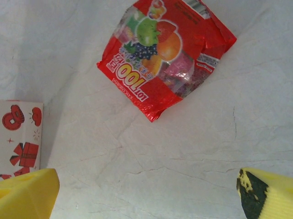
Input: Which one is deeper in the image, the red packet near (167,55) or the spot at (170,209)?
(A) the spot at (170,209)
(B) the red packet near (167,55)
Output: (A) the spot at (170,209)
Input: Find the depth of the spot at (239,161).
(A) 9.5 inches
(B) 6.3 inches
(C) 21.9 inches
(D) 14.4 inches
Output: (A) 9.5 inches
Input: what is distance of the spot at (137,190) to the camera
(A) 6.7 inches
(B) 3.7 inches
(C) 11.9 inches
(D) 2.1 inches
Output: (C) 11.9 inches
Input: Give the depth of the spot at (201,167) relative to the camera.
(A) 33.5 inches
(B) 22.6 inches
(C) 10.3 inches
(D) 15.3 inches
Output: (C) 10.3 inches
